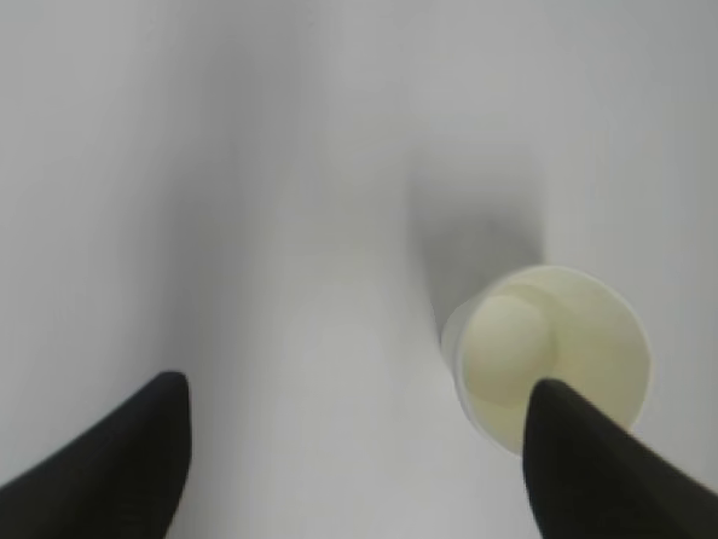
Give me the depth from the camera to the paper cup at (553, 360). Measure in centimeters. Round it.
32
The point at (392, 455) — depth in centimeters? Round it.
31
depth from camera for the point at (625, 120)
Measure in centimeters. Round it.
33
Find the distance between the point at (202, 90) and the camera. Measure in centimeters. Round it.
32
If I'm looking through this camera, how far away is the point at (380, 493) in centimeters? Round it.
31
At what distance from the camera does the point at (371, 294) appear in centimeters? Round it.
32
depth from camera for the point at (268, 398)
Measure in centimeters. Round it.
31
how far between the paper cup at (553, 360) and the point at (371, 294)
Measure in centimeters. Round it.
10
